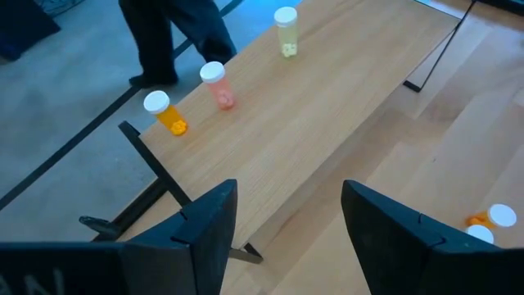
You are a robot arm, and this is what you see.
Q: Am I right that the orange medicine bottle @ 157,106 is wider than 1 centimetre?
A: Yes.
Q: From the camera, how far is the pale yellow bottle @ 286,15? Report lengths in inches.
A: Around 12.1 inches.
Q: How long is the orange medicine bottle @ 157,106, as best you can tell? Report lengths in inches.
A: Around 2.5 inches.
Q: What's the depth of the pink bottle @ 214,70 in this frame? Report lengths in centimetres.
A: Around 28.8 centimetres.
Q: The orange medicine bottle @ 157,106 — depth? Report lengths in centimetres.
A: Around 28.1 centimetres.
